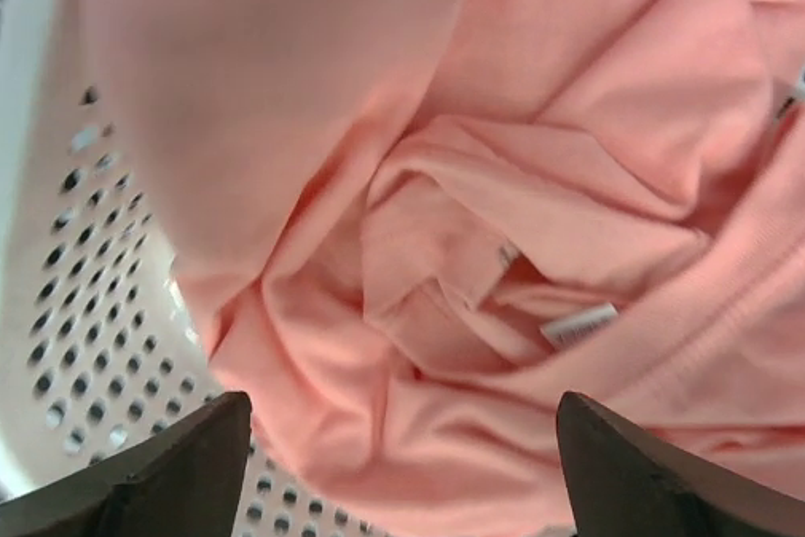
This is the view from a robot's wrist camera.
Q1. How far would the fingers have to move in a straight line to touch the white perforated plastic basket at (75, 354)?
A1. ~11.2 centimetres

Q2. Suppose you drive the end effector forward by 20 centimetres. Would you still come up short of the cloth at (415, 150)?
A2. No

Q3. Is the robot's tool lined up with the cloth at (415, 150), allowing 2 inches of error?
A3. Yes

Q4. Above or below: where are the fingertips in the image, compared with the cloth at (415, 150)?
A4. Below

